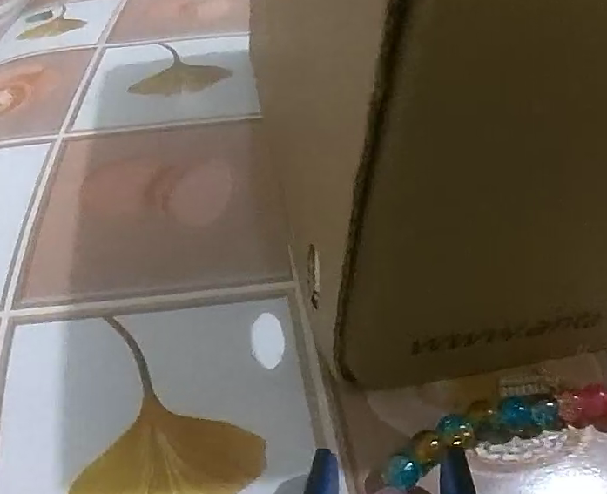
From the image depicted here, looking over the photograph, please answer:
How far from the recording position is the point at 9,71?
0.272 meters

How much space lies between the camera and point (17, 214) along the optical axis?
18.6cm

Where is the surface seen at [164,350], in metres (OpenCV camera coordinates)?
(-0.040, 0.028, 0.148)

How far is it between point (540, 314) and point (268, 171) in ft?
0.389

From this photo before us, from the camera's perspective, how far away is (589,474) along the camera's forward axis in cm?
12.2

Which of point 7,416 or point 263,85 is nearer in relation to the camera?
point 7,416

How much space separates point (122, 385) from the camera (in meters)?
0.139

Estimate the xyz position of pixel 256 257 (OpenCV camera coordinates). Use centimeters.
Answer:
(-1.5, 0.3, 17.5)

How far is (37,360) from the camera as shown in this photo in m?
0.143

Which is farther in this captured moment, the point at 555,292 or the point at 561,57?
the point at 555,292

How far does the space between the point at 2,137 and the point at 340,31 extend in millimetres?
201

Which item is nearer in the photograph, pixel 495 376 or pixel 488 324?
pixel 488 324

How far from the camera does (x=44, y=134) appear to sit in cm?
22.3

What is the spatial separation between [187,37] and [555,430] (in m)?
0.278

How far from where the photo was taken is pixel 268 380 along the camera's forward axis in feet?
0.469

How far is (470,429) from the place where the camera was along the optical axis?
129 millimetres

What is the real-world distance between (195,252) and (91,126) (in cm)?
10.0

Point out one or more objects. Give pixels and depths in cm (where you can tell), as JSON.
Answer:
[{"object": "open cardboard box", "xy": [562, 146], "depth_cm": 8.2}, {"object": "multicoloured bead necklace", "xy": [527, 416]}]
